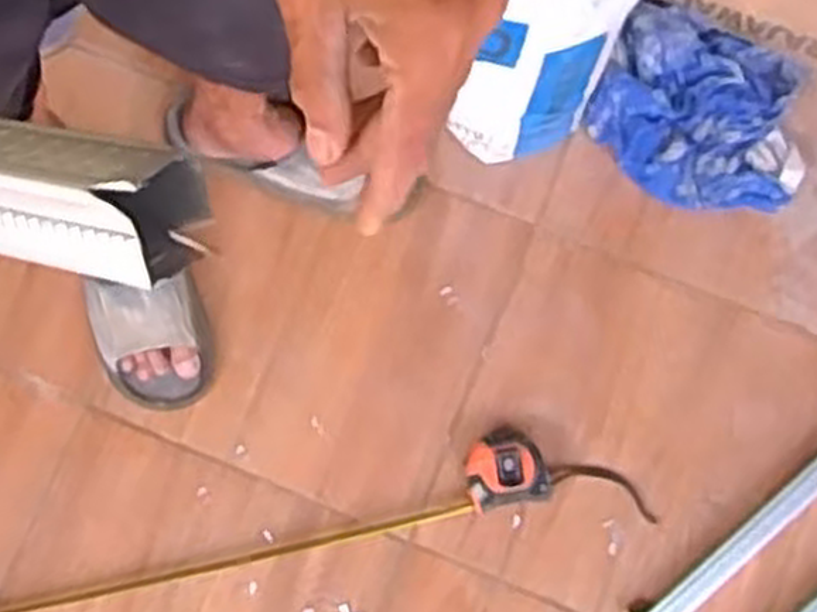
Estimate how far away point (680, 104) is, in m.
1.308
